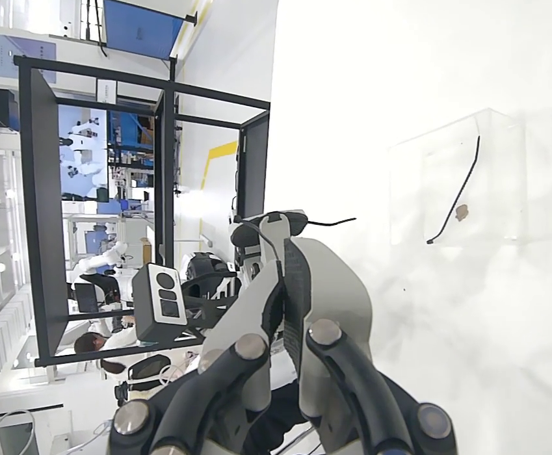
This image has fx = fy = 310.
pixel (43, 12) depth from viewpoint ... 144.7 in
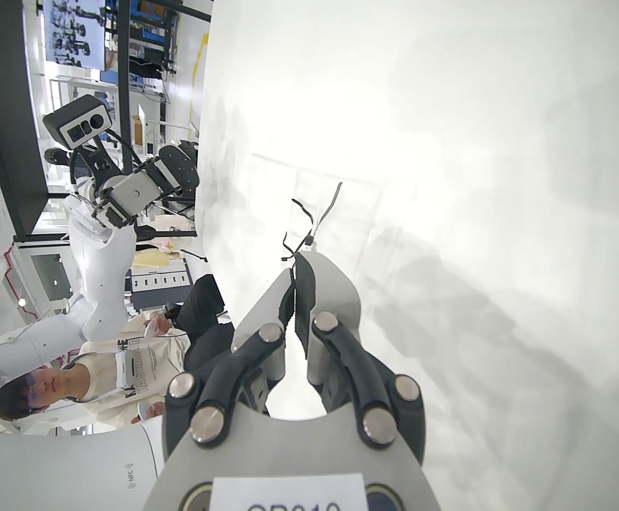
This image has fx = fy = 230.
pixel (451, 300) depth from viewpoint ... 4.3 in
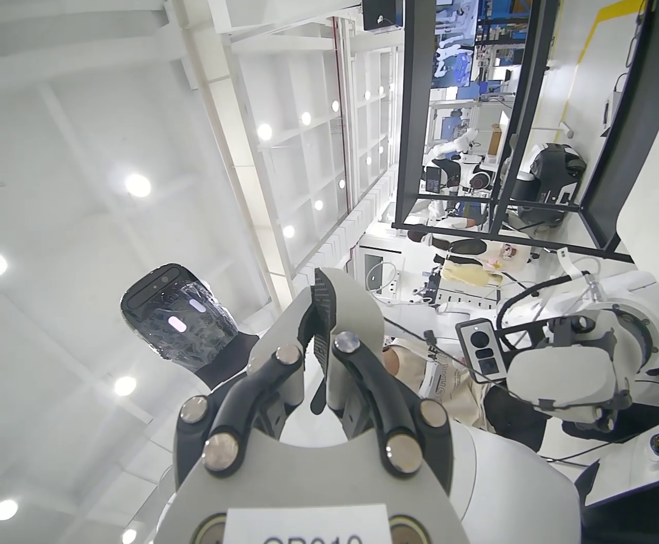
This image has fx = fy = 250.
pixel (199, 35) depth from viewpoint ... 85.6 in
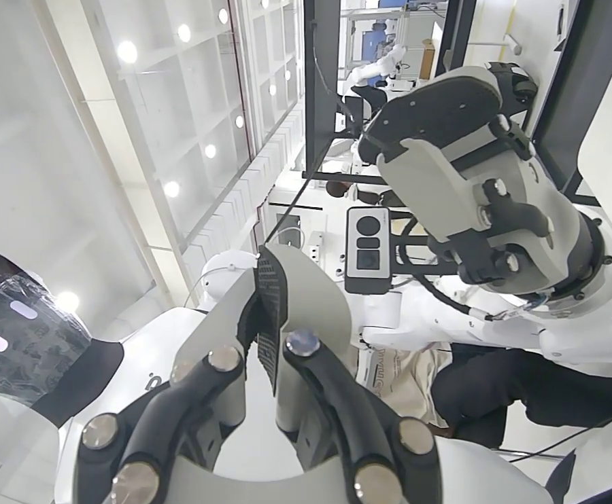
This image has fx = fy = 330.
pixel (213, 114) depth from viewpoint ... 148.6 in
